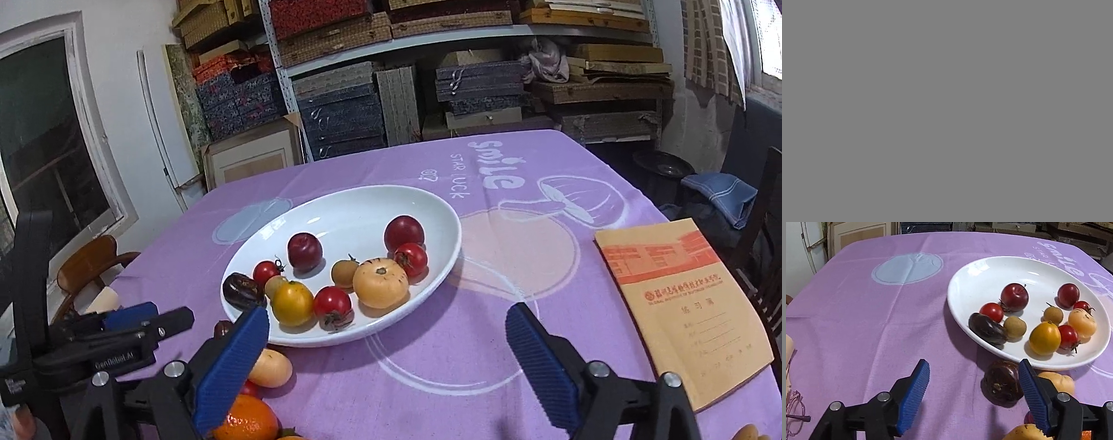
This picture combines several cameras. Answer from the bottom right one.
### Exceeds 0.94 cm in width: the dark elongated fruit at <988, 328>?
yes

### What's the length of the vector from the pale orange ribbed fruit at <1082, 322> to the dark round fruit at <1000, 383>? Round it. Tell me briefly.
I'd say 14 cm.

